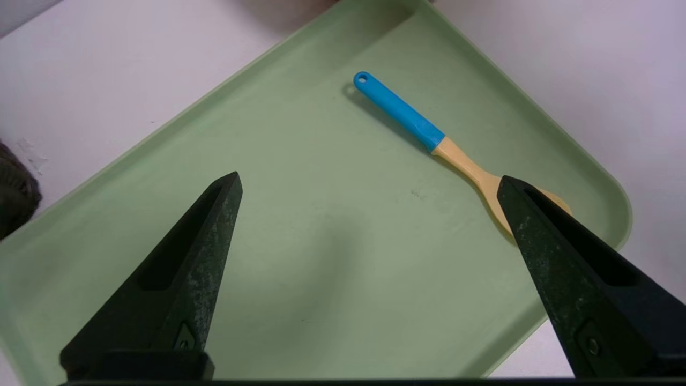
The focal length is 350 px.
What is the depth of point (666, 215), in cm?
24.0
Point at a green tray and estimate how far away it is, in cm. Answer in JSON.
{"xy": [377, 286], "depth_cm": 23.4}
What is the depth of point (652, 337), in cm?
6.3
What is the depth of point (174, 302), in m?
0.071
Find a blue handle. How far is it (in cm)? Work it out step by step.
Position in the image: (422, 129)
Edges: (357, 73), (438, 144)
Apparent size = √((438 − 357)² + (144 − 73)²) = 108 px
Physical size ≈ 7.7 cm
Depth = focal length × physical size / apparent size = 350 × 7.7 / 108 = 25.0 cm
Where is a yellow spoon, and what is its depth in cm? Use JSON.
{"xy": [439, 143], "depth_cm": 24.3}
